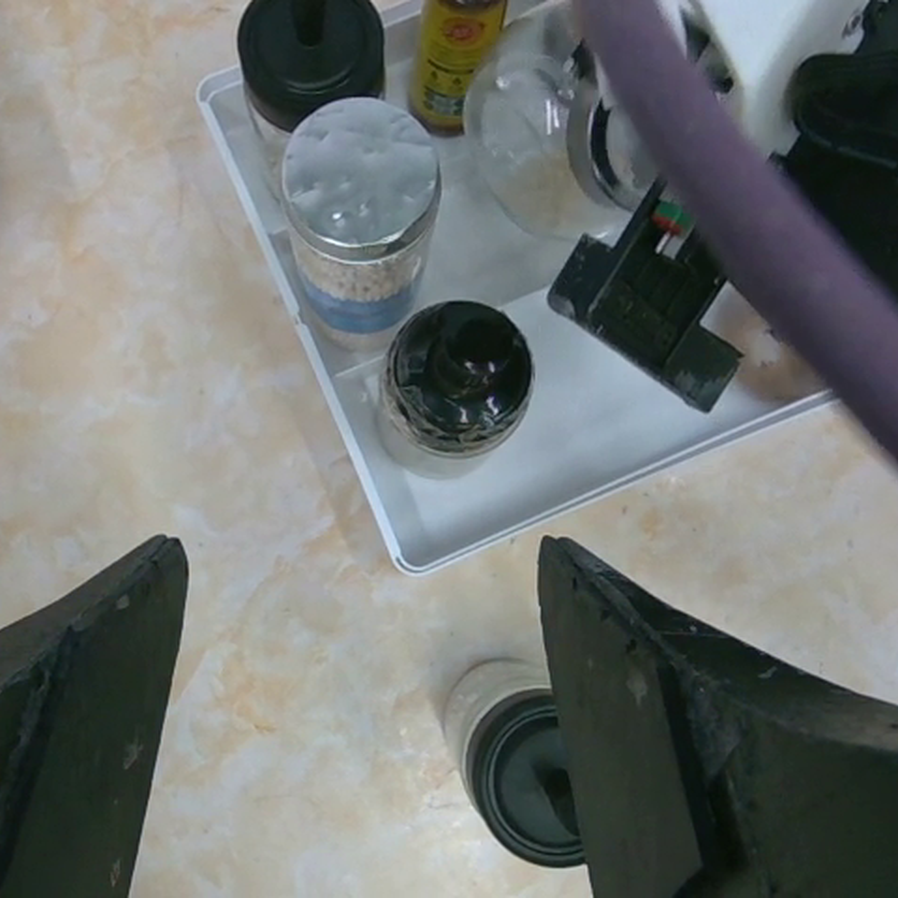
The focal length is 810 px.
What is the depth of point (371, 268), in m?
0.305
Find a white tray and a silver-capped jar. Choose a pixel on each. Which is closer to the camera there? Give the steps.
White tray: pixel (607, 431), depth ≈ 42.7 cm
Silver-capped jar: pixel (360, 173), depth ≈ 28.5 cm
Depths: 28.5 < 42.7
Closer: silver-capped jar
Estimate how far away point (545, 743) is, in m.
0.302
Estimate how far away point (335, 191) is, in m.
0.284
